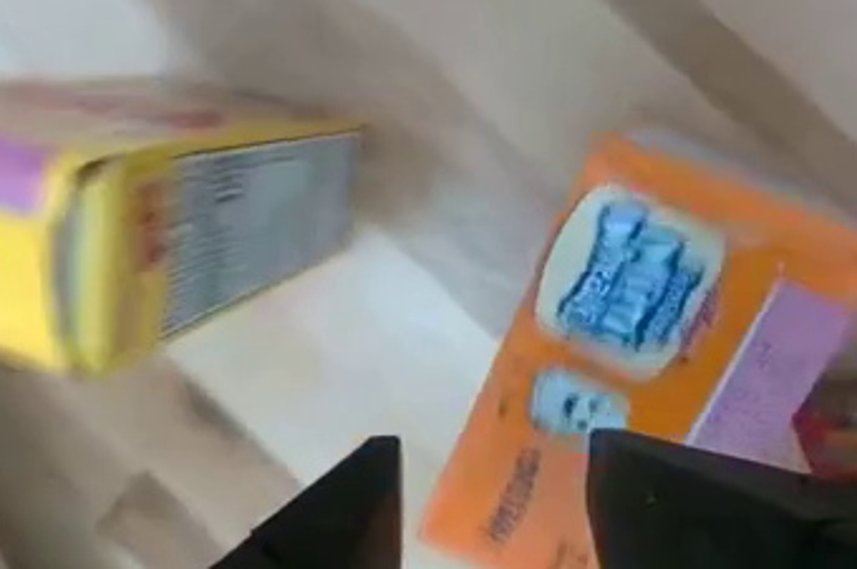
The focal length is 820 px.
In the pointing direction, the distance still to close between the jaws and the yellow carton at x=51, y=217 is 3.6 centimeters.
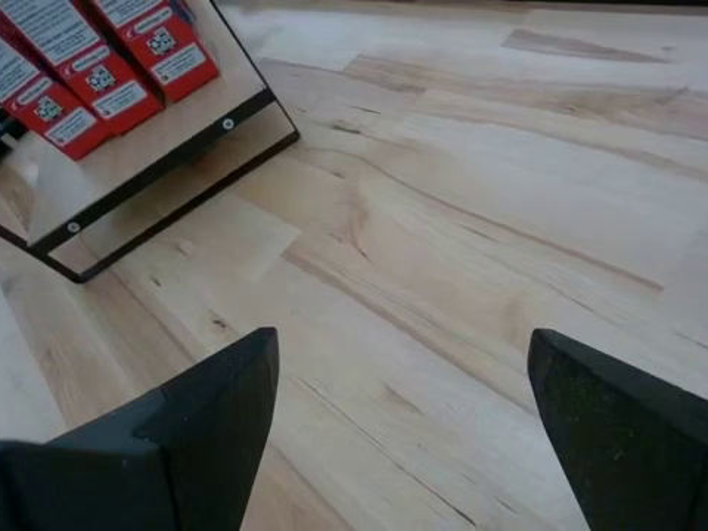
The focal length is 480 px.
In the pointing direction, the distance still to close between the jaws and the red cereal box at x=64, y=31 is 25.3 centimeters.
